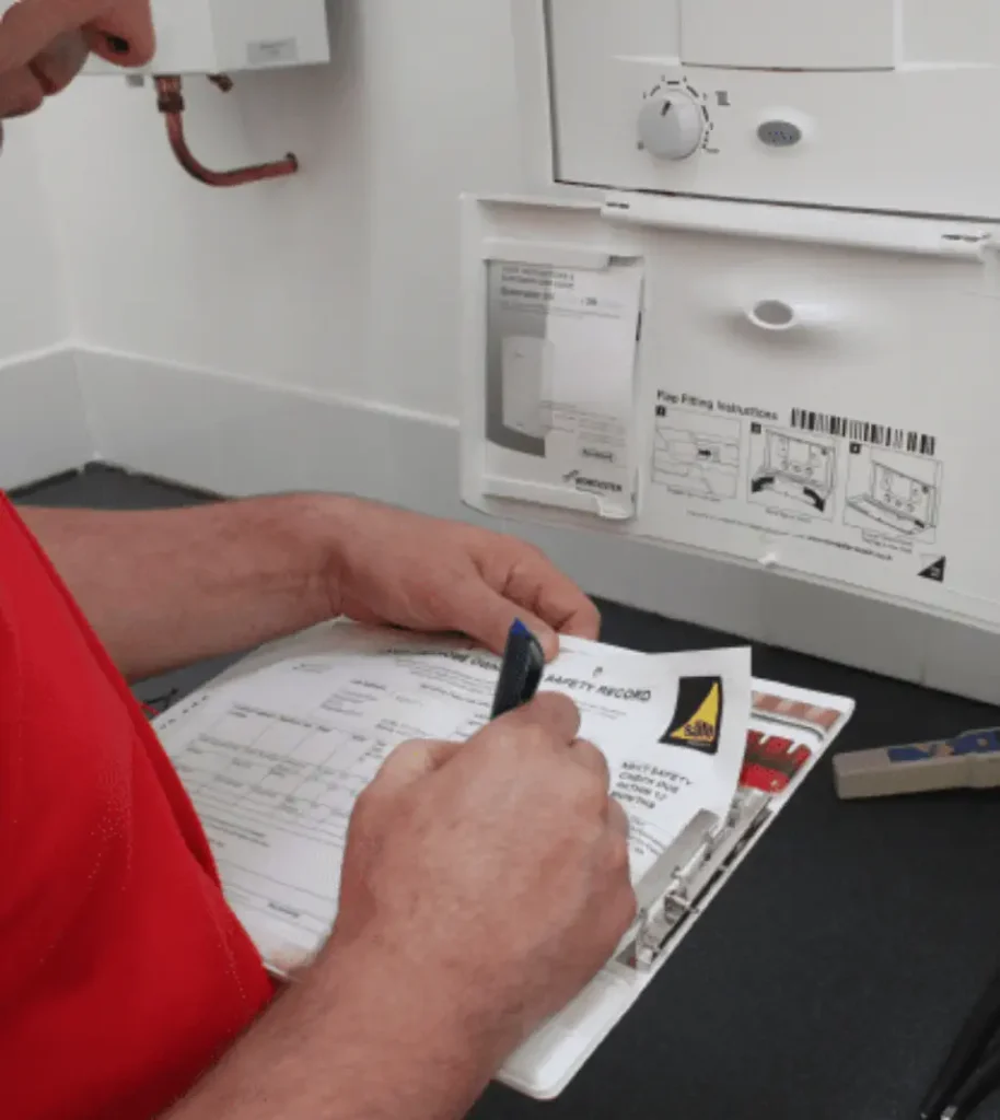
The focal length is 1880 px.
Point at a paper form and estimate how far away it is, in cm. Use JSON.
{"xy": [391, 696], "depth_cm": 87.5}
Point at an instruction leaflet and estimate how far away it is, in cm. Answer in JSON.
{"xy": [564, 385], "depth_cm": 106.6}
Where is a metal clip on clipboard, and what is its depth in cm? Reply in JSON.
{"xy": [693, 872], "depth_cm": 76.1}
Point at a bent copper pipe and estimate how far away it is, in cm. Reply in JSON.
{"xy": [189, 159], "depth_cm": 139.5}
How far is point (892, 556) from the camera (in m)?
0.994
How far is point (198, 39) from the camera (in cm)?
124.8
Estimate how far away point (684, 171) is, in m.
0.972
